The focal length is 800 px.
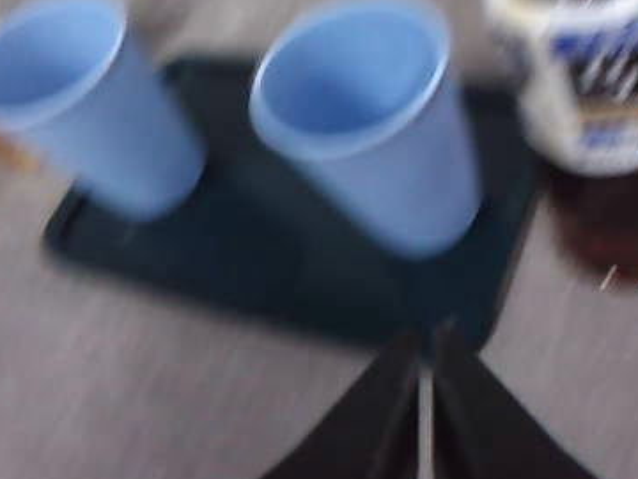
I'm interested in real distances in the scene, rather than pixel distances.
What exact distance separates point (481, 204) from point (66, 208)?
0.811 ft

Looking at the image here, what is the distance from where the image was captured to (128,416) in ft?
1.35

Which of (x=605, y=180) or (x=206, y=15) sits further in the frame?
(x=206, y=15)

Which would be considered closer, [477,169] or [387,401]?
[387,401]

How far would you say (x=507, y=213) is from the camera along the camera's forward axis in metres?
0.38

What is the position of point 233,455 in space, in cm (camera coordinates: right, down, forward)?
(-3.7, 9.6, 37.9)

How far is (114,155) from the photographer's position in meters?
0.41

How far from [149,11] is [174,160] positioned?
0.18 meters

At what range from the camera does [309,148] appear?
0.31 metres

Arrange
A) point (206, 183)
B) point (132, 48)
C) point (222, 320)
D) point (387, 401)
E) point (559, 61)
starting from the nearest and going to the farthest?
1. point (387, 401)
2. point (559, 61)
3. point (132, 48)
4. point (222, 320)
5. point (206, 183)

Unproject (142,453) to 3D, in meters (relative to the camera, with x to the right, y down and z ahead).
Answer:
(-0.080, 0.098, 0.397)

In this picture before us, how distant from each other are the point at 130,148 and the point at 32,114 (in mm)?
54

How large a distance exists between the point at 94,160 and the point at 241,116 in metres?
0.10

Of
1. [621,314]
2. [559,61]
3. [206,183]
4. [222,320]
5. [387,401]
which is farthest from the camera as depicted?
[206,183]

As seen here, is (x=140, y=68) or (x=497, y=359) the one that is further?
(x=140, y=68)

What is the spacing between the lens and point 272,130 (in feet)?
1.04

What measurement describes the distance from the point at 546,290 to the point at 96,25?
0.26 metres

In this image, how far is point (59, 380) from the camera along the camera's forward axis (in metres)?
0.44

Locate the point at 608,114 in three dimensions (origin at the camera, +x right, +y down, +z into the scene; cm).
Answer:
(9.0, -3.9, 23.9)

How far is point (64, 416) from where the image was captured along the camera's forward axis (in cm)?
42.4

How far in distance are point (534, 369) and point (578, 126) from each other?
5.28 inches

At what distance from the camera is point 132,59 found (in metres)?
0.39

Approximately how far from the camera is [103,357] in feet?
1.43
